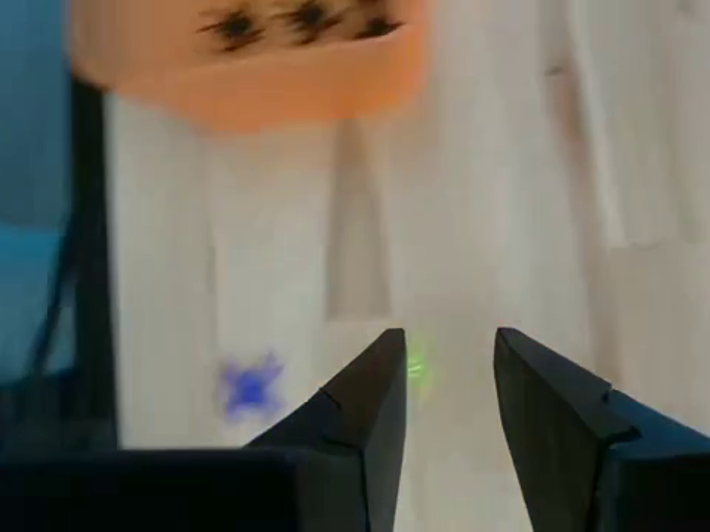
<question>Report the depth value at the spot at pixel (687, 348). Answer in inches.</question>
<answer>7.1 in</answer>
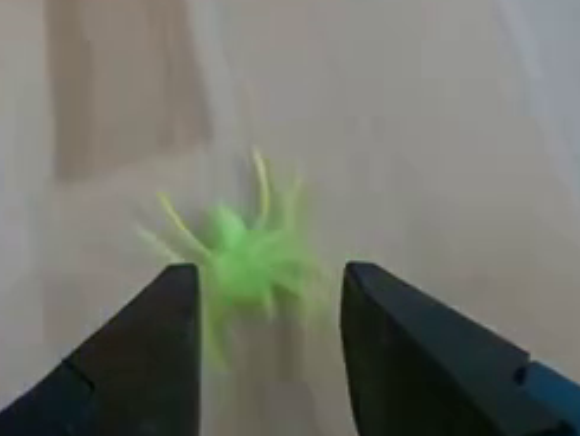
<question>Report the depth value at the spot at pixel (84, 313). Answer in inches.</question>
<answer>5.3 in</answer>
